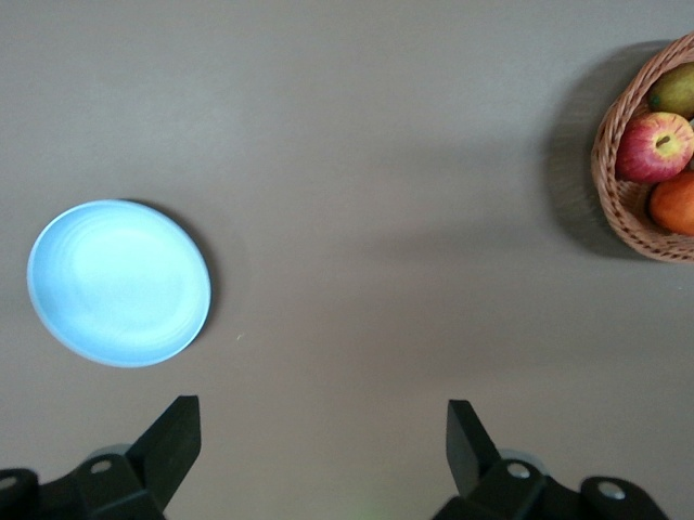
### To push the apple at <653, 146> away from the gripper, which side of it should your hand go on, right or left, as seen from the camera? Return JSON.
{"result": "left"}

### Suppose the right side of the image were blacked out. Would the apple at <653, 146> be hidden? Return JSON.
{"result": "yes"}

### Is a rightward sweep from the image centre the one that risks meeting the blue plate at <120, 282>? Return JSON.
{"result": "no"}

